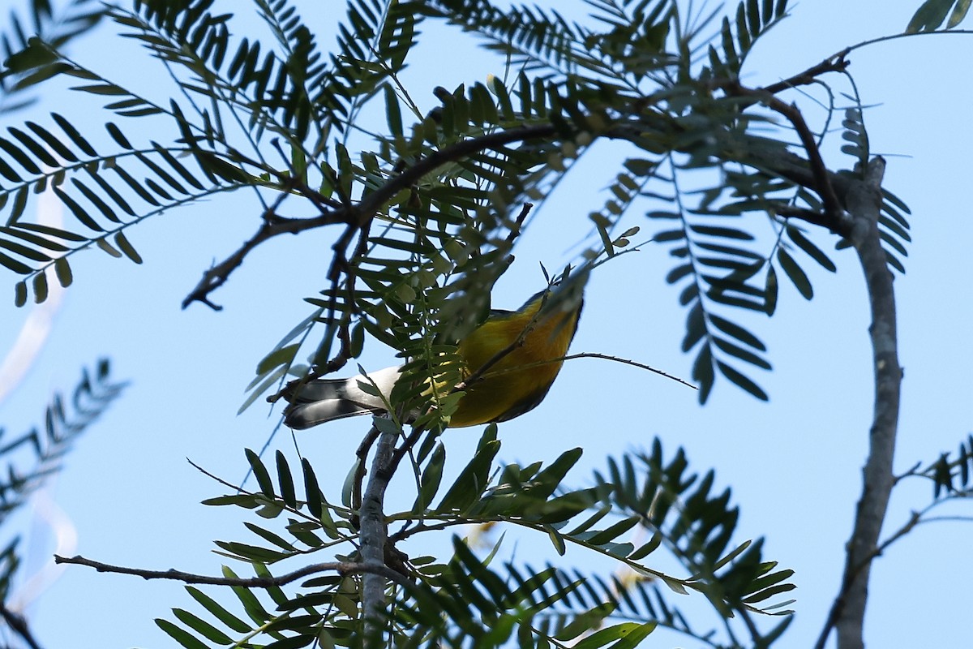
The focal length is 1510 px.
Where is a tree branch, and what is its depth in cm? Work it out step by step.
Location: (244, 581)
Opposite edges: (54, 560), (410, 584)
Apparent size = √((410 - 54)² + (584 - 560)²) = 357 px
Real size ≈ 10.5 cm
Distance from the camera = focal length × real size / apparent size = 1510 × 10.5 / 357 = 44.4 cm
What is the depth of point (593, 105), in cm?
36.3
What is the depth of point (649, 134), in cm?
36.9
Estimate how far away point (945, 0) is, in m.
0.44
